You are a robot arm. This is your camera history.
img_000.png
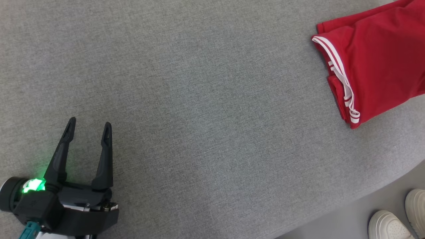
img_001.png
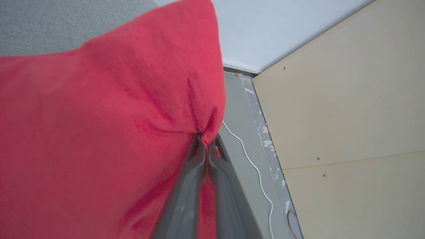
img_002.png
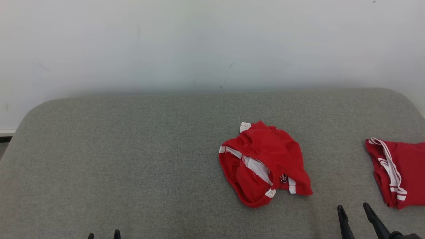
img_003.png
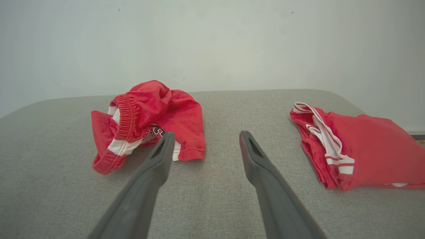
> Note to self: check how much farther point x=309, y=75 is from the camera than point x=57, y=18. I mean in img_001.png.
about 596 millimeters
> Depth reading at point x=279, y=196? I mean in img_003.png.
about 68 millimeters
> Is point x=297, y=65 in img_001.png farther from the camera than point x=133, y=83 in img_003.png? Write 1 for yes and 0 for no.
1
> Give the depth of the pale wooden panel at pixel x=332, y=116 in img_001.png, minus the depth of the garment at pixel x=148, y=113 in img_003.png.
507 millimeters
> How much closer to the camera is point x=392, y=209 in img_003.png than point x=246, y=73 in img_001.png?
818 millimeters
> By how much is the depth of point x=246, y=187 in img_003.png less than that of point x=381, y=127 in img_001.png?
377 millimeters
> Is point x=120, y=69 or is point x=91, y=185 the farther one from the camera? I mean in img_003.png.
point x=120, y=69
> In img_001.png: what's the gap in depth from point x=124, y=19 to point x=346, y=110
about 433 millimeters
